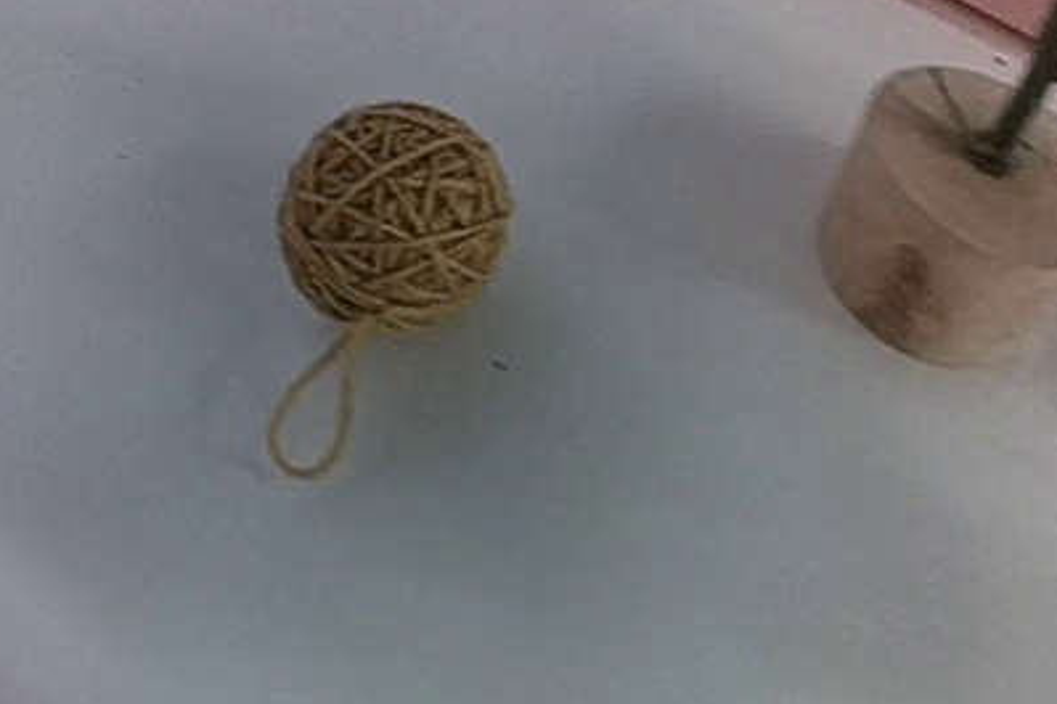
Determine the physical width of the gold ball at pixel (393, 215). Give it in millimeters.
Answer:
Around 50 mm across.
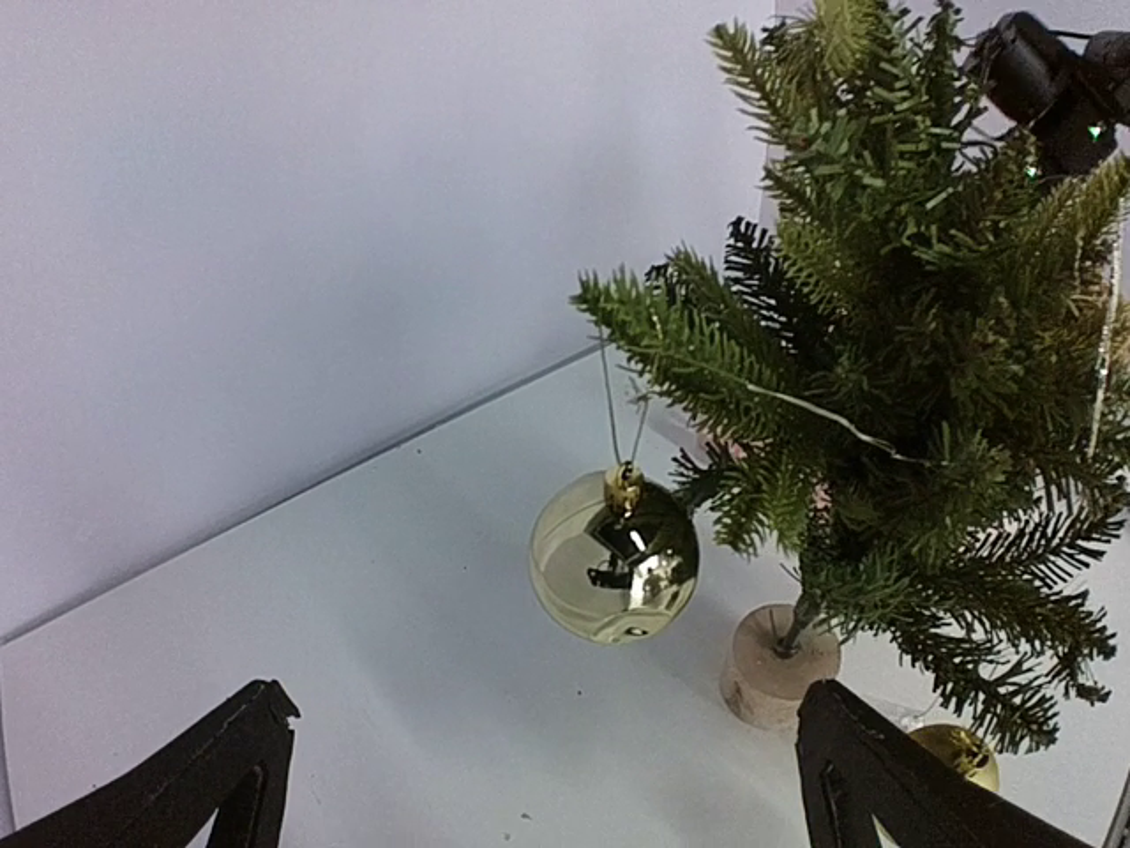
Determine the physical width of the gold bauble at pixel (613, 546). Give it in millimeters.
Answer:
Around 54 mm across.
